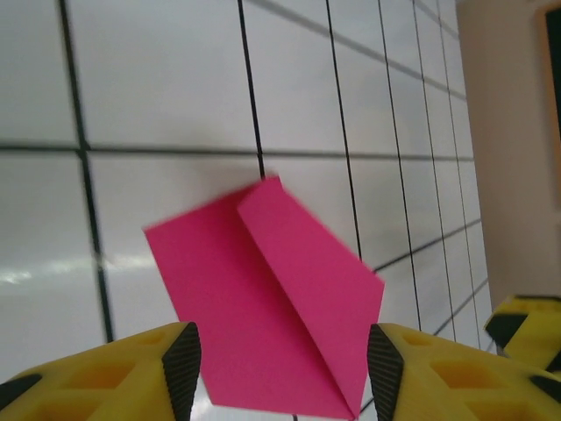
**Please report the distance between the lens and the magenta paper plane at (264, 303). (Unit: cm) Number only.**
19.8

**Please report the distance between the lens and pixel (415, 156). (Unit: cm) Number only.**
39.0

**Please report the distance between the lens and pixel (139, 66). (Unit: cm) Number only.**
16.0

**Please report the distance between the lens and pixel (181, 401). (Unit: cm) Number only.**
7.9

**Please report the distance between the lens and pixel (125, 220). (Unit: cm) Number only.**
14.9

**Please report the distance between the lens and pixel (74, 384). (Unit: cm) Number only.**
6.3

